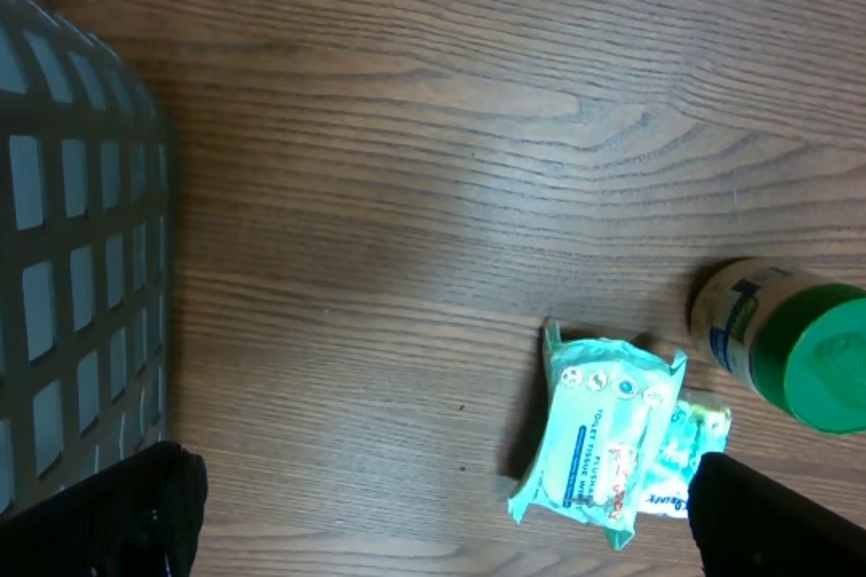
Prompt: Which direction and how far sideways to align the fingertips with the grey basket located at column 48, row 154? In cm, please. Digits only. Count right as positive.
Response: -10.5

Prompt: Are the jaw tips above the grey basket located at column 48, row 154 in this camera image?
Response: no

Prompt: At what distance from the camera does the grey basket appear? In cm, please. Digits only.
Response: 13.9

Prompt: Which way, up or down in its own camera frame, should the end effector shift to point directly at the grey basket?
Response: up

